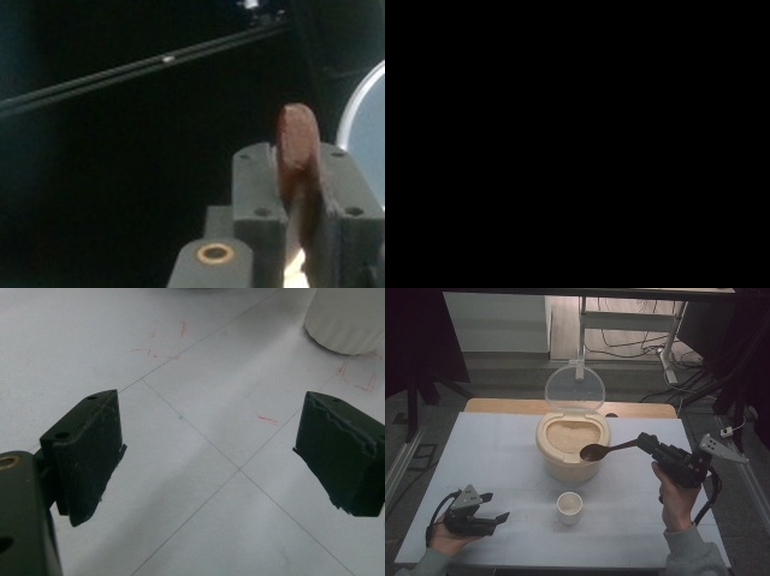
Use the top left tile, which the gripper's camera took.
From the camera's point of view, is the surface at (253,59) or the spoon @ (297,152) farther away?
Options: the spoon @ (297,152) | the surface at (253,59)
the surface at (253,59)

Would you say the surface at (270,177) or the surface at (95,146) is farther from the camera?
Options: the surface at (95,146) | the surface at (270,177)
the surface at (95,146)

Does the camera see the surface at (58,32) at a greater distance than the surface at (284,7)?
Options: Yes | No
No

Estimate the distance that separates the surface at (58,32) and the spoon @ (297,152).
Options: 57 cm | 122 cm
122 cm

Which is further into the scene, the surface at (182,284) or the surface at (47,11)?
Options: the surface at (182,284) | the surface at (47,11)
the surface at (47,11)

